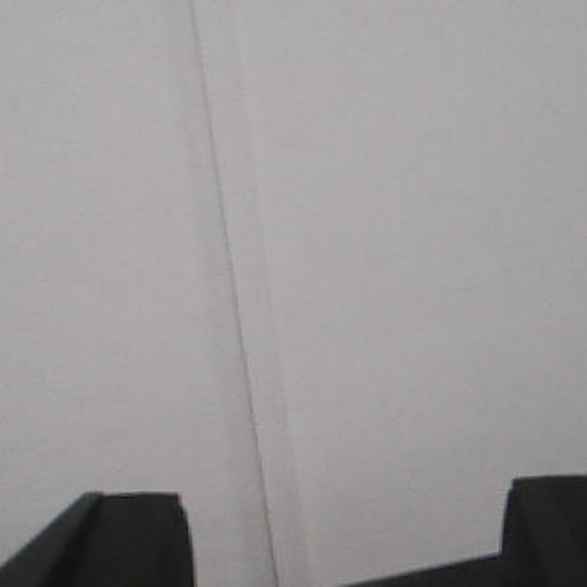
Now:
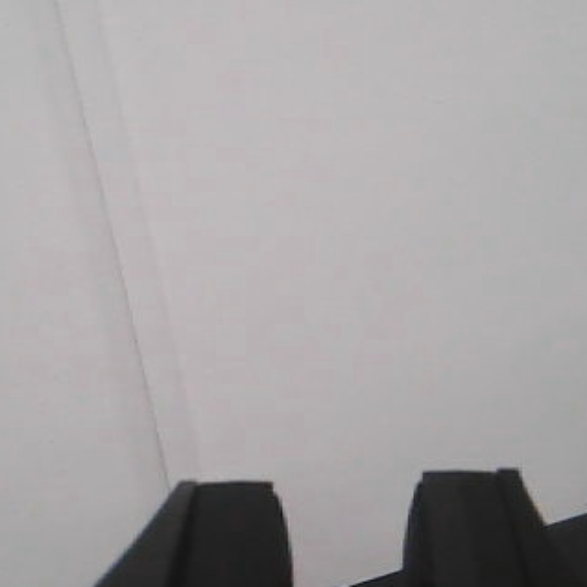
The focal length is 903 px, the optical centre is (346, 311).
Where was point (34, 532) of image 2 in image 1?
[125, 483]
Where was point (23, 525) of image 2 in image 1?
[115, 474]
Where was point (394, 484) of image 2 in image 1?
[483, 467]
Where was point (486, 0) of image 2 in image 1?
out of view
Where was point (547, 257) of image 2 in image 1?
out of view
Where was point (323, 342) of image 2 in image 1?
[421, 315]
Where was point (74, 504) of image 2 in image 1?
[165, 459]
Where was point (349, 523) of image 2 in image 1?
[436, 503]
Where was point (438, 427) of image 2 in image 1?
[533, 412]
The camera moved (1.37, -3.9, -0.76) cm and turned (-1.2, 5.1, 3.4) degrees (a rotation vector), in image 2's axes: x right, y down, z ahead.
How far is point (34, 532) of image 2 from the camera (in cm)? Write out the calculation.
Same point in image 1: (125, 483)
Lens distortion: small
Corrected for the turn = (125, 483) rotated by (1.2, -5.1, -3.4) degrees = (49, 483)
Shift in y = 483 - 532 = -49 px
Pixels from centre = 483 - 311 = 172 px
Depth = (focal length * move down - pixels from centre * move ahead) / shift = (903 * (-3.9) - 172 * (-0.76)) / (-49) = (-3521.7 - (-130.72)) / (-49) = -3390.98 / (-49) = 69.2 cm
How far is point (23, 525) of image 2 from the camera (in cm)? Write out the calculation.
Same point in image 1: (115, 474)
Lens distortion: small
Corrected for the turn = (115, 474) rotated by (1.2, -5.1, -3.4) degrees = (38, 475)
Shift in y = 475 - 525 = -50 px
Pixels from centre = 475 - 311 = 164 px
Depth = (focal length * move down - pixels from centre * move ahead) / shift = (903 * (-3.9) - 164 * (-0.76)) / (-50) = (-3521.7 - (-124.64)) / (-50) = -3397.06 / (-50) = 67.9 cm
